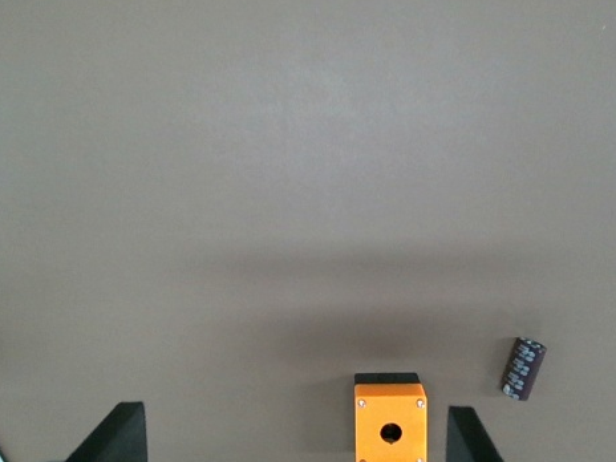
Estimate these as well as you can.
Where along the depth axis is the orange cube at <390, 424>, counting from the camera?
526 mm.
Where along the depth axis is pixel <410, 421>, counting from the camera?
509 mm.
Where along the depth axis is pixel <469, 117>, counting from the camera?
529 mm.
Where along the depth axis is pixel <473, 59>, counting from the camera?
522 mm.
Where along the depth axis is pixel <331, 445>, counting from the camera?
585 mm.
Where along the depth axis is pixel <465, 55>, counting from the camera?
522 mm.
